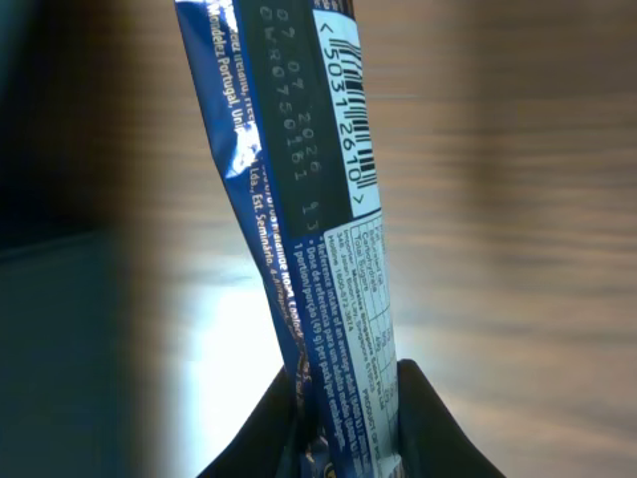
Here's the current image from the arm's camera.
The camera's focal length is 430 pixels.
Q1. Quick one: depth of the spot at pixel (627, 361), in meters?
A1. Depth: 0.152 m.

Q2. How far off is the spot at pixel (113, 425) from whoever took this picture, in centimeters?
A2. Somewhere near 20.6 cm.

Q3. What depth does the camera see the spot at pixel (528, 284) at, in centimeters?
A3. That's 15.7 cm.

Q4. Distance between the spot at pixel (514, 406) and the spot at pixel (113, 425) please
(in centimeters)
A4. Around 17.9 cm, point to point.

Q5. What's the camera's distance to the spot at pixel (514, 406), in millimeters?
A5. I'd say 168 mm.

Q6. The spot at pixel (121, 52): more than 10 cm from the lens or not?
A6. Yes

